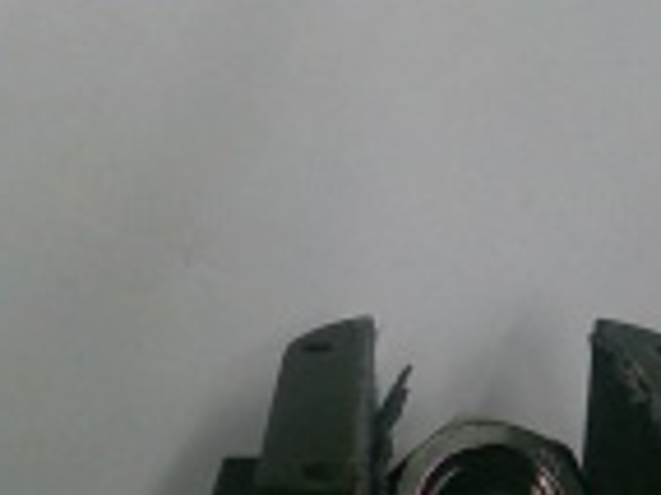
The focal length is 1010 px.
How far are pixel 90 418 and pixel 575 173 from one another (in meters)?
0.07

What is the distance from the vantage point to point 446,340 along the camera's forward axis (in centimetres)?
12.0

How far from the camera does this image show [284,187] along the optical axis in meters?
0.13

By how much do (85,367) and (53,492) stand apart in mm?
14

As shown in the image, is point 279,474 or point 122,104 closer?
point 279,474

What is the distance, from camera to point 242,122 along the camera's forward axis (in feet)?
0.43

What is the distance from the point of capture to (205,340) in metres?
0.12

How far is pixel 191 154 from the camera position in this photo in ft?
0.42

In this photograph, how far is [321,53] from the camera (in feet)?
0.45

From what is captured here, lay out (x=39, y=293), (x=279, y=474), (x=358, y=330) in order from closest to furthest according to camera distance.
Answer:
(x=279, y=474), (x=358, y=330), (x=39, y=293)

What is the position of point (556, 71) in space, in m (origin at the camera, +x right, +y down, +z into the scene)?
(0.031, -0.024, 0.138)

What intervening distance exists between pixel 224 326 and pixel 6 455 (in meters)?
0.03

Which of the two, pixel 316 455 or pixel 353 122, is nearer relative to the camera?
pixel 316 455

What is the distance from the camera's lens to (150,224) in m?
0.12

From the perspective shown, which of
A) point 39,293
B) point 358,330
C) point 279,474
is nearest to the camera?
point 279,474

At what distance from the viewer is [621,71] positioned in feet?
0.46

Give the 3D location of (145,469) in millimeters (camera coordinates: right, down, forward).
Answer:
(-20, 25, 110)

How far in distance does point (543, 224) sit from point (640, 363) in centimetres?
4.3

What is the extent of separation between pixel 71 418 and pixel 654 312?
7.1cm

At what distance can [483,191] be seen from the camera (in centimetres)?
12.9

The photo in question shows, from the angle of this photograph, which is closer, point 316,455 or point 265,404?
point 316,455

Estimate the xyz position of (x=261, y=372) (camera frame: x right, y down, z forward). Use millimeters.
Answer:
(-8, 15, 116)
